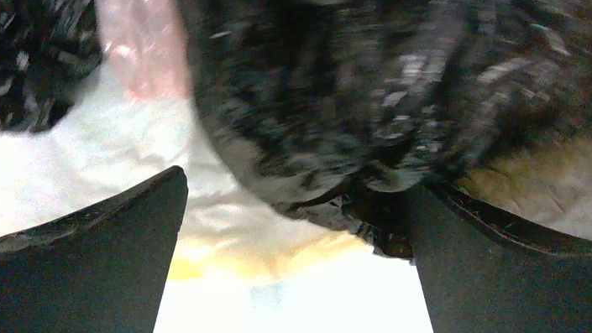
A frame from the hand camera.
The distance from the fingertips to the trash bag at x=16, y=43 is 17.3 cm.
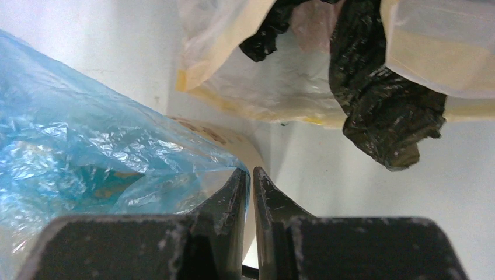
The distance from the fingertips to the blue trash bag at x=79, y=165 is 15.7 cm.
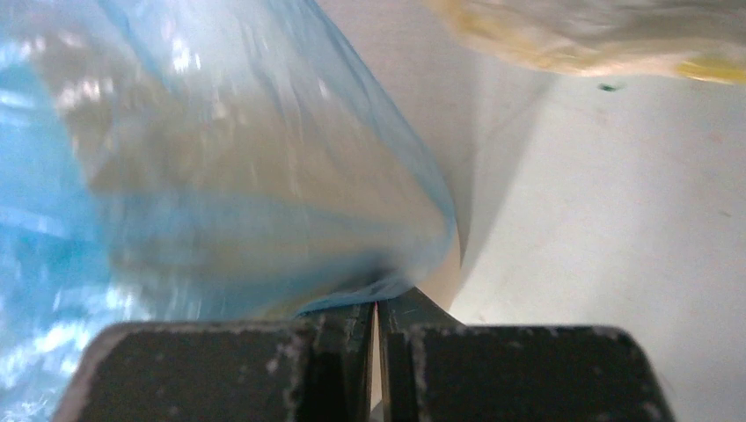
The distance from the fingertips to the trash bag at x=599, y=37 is 20.1 cm.
